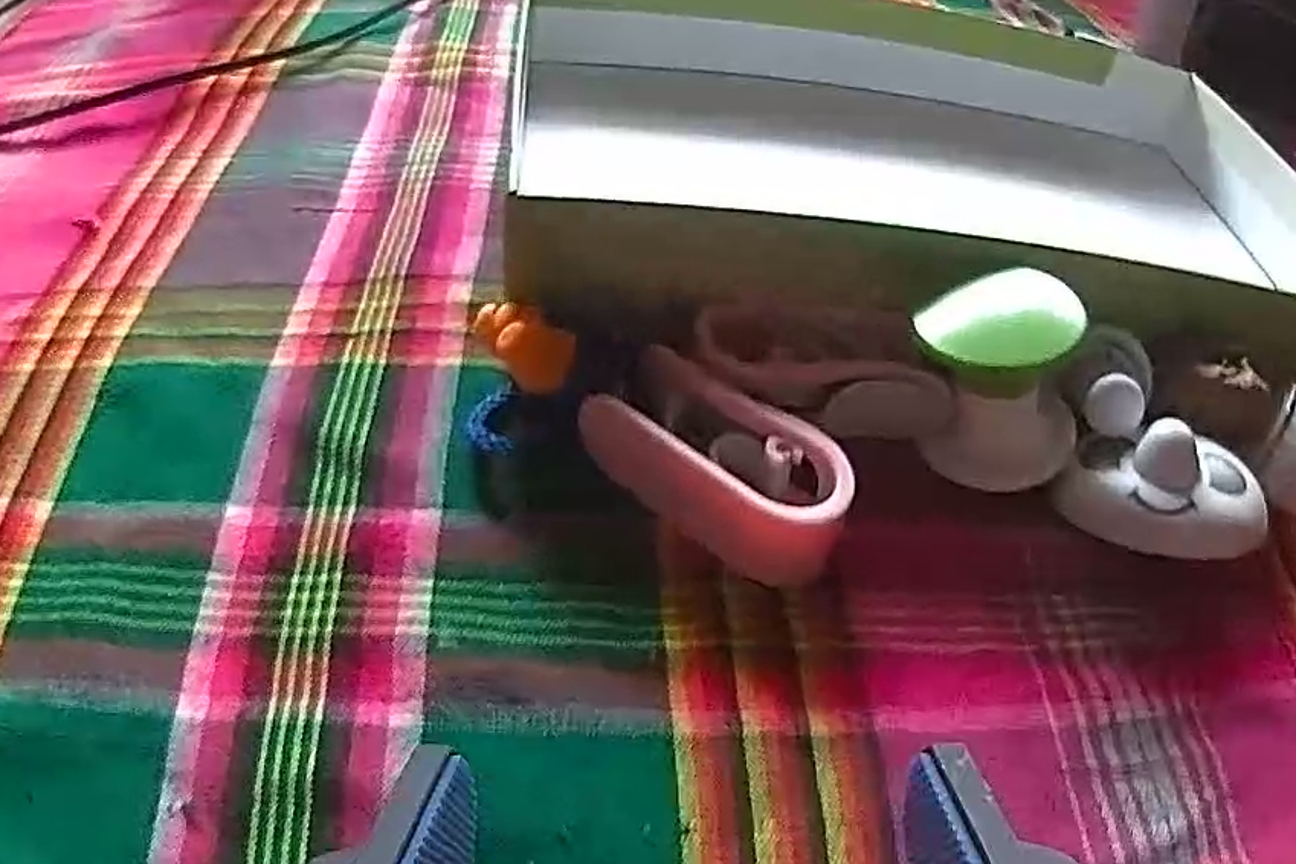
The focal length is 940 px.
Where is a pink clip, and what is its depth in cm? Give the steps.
Pixel: (760, 538)
Endpoints: (586, 399), (838, 532)
Span in the image = √((838 - 586)² + (532 - 399)²) = 285 px
Actual span ≈ 4.7 cm
Depth = focal length × actual span / span in the image = 940 × 4.7 / 285 = 15.5 cm
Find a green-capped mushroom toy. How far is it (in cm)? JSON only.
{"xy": [997, 330], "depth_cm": 15.6}
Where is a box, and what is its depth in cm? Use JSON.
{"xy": [709, 138], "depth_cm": 24.8}
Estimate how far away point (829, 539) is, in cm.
14.8
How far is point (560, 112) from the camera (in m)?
0.247
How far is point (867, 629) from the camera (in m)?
0.152
